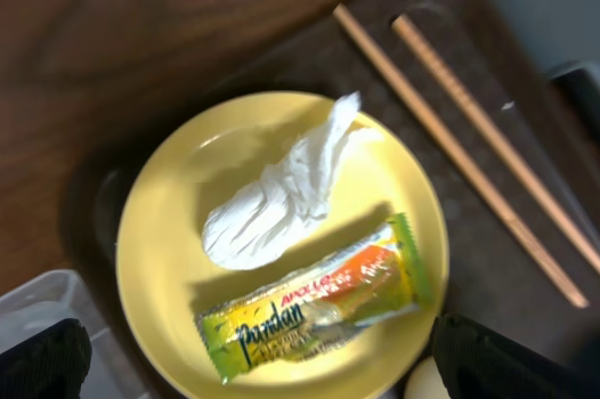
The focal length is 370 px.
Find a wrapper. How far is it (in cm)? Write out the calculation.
Position in the image: (296, 319)
Endpoints: (209, 355), (417, 256)
Size in the image = √((417 − 209)² + (355 − 256)²) = 230 px
Actual size ≈ 13.4 cm
Depth = focal length × actual size ÷ size in the image = 370 × 13.4 ÷ 230 = 21.6 cm
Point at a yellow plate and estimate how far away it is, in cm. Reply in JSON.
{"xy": [212, 157], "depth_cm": 21.9}
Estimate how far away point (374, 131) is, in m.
0.21
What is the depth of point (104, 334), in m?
0.21
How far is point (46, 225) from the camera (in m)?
0.22
